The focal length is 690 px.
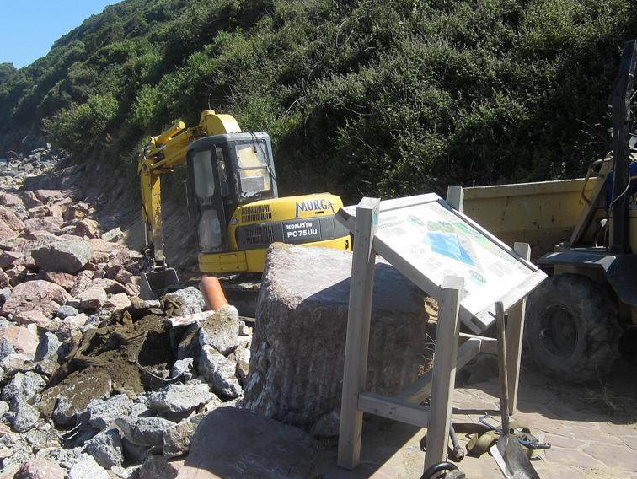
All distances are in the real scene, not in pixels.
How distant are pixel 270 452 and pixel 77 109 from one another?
3102cm

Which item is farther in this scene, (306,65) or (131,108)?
(131,108)

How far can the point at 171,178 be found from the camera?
18.9 meters

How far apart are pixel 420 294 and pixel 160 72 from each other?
26384 millimetres

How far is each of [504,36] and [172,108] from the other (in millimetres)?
12934

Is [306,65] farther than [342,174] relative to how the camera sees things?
Yes

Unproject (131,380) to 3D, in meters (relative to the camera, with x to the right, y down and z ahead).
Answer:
(-1.83, 1.38, 6.64)

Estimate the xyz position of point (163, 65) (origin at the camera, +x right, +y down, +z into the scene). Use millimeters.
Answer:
(-6454, -7241, 28896)

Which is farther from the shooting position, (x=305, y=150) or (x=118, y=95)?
(x=118, y=95)

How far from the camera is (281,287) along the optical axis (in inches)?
175

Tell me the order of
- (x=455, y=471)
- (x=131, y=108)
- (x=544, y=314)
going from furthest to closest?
(x=131, y=108) → (x=544, y=314) → (x=455, y=471)

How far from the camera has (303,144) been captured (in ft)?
48.6

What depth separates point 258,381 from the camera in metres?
4.56

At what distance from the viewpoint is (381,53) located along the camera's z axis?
15668 mm

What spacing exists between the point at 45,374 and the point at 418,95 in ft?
26.4

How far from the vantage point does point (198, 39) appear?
2792 cm

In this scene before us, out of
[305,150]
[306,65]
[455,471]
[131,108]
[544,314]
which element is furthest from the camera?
[131,108]

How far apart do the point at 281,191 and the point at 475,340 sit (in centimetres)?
1130

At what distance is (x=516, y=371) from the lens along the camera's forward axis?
4.43 metres

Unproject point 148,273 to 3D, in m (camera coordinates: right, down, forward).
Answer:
(-2.60, 0.52, 10.46)

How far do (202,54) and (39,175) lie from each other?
42.2 feet

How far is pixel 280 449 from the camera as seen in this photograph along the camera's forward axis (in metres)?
3.91

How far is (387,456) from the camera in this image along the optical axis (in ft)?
13.2
